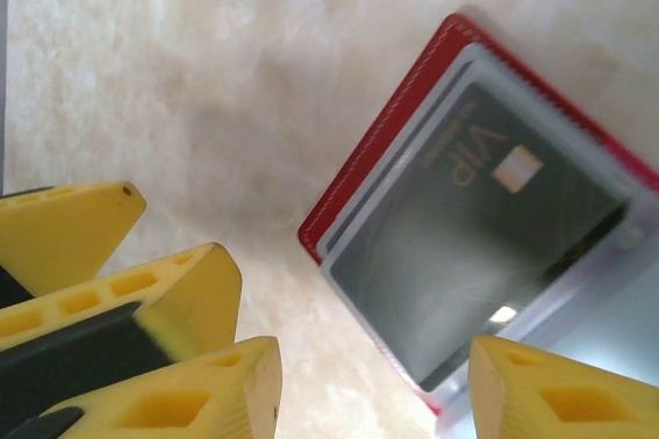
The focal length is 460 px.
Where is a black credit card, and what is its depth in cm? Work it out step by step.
Location: (492, 209)
Opposite edges: (401, 170), (530, 299)
Size in pixels = √((530 − 401)² + (299 − 170)²) = 182 px
True size ≈ 5.5 cm
Depth = focal length × true size ÷ size in pixels = 460 × 5.5 ÷ 182 = 13.9 cm
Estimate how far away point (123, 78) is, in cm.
27.4
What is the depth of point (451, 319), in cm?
14.1
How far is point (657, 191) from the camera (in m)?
0.113
